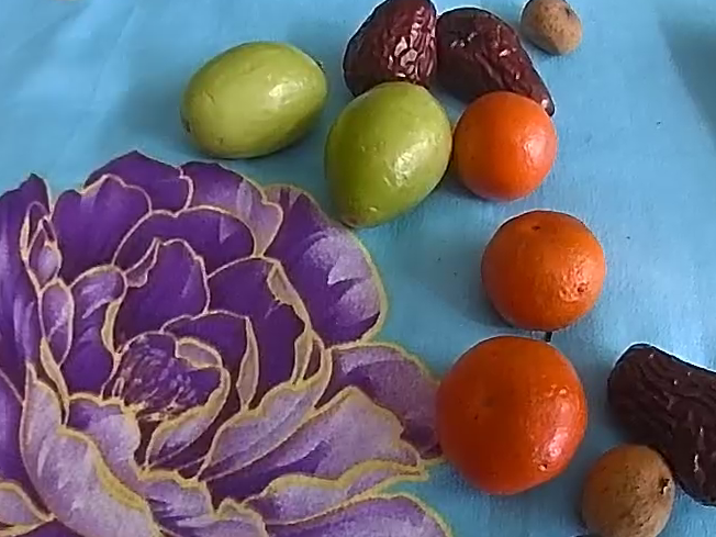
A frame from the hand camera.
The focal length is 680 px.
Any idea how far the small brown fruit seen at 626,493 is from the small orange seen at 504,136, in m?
About 0.110m apart.

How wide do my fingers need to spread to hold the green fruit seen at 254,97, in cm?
It measures about 4.7cm.

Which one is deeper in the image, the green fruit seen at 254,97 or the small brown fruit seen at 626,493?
It's the green fruit.

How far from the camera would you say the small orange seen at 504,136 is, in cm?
About 19.0cm.

